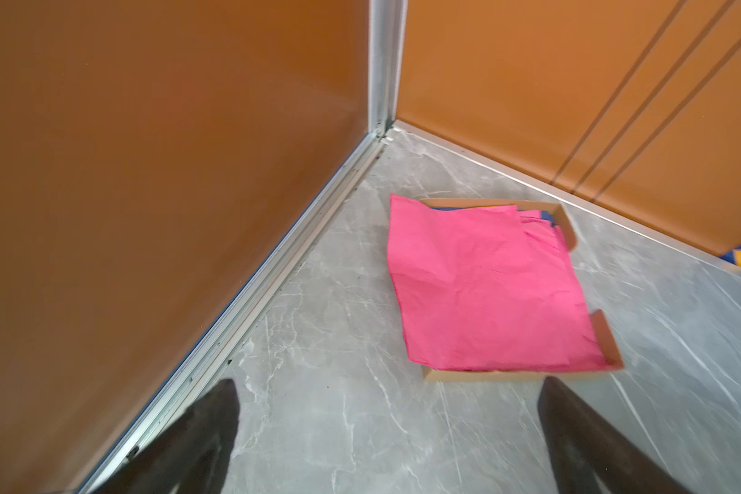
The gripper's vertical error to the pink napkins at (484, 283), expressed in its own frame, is 0.15 meters down.
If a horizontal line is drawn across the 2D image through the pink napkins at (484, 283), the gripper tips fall below it.
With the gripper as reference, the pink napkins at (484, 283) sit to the right.
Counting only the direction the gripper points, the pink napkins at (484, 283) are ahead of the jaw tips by 0.24 meters.
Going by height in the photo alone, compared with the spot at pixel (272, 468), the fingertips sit higher.
